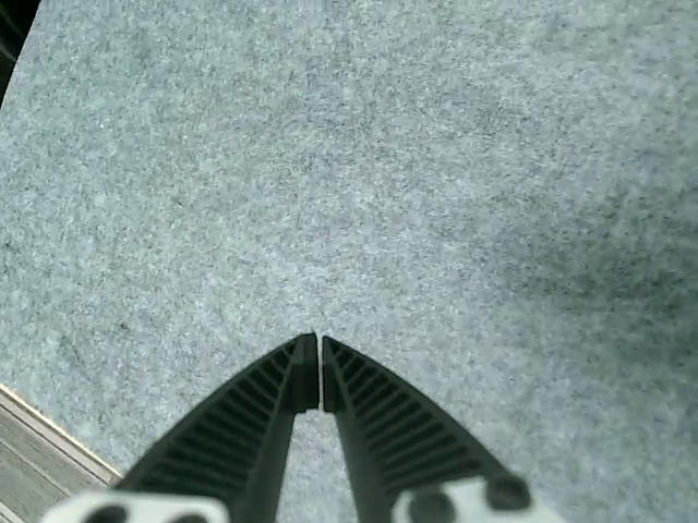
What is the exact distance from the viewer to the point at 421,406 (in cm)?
10.0

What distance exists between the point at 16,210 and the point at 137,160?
0.072m

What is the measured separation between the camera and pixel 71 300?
250mm

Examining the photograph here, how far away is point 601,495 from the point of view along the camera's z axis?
0.199 meters

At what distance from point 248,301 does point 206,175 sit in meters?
0.062

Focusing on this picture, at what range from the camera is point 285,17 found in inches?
8.86

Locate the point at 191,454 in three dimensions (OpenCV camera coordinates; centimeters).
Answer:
(-2.6, 3.5, 8.7)

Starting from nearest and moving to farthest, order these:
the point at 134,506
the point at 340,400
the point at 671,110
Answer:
the point at 134,506
the point at 340,400
the point at 671,110

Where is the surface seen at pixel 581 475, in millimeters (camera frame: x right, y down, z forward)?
(97, 88, 200)

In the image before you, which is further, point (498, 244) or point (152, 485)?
point (498, 244)

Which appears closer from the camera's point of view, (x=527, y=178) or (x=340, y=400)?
(x=340, y=400)

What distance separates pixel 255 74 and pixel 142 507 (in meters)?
0.197

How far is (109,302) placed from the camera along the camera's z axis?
0.246 m

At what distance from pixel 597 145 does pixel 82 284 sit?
0.791 feet

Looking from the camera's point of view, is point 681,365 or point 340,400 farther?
point 681,365

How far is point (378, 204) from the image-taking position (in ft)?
0.703

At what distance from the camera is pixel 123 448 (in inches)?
9.70

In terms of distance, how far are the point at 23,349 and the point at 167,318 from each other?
0.275 feet

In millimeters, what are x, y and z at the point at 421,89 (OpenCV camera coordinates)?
(34, -69, 206)

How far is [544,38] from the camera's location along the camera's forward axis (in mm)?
193

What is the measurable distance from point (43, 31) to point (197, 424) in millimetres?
244

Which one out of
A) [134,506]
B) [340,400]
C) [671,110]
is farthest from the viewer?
[671,110]

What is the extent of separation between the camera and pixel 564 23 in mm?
192
